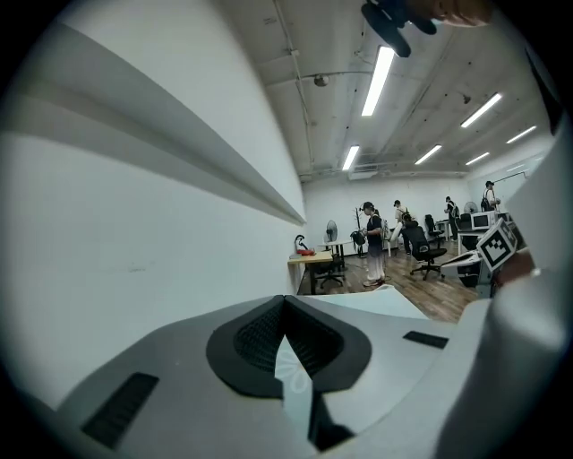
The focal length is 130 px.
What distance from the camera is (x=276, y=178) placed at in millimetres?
1181

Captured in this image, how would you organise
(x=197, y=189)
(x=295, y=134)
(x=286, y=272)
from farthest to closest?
(x=295, y=134) → (x=286, y=272) → (x=197, y=189)

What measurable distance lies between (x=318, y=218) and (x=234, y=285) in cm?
460.3

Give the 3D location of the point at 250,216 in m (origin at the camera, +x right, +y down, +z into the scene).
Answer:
(-0.242, -0.093, 0.937)

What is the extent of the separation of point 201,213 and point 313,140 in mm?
3445

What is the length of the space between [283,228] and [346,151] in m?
3.33

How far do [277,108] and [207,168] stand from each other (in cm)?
215.2

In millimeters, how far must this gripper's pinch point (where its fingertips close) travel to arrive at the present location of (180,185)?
518

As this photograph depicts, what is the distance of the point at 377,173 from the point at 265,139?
5.08 m

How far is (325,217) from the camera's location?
4864mm

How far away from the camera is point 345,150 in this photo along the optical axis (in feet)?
11.28

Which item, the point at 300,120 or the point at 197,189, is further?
the point at 300,120

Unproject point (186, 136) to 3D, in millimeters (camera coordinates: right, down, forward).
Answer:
(-343, -327, 354)

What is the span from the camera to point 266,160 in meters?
0.95

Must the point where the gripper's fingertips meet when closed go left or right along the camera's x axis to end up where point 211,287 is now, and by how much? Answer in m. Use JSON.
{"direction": "left", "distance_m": 0.305}

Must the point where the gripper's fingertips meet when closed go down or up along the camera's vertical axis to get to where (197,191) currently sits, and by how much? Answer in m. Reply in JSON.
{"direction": "up", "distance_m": 0.208}

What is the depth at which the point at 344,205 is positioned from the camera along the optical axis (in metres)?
4.73

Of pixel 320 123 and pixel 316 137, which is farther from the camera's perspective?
pixel 316 137

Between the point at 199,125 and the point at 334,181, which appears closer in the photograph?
the point at 199,125

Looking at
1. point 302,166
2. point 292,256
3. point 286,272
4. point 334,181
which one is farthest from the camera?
point 334,181

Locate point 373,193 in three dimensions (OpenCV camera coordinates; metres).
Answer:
(3.415, -1.387, 4.475)

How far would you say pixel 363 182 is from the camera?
4588 millimetres

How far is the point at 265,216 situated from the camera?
1.24 m

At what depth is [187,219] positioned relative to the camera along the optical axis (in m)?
0.42

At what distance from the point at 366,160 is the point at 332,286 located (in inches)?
170.27

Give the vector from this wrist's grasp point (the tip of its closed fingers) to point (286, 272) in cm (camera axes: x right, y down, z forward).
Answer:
(1.6, 51.6, 159.6)

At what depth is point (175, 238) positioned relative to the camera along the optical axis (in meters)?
0.37
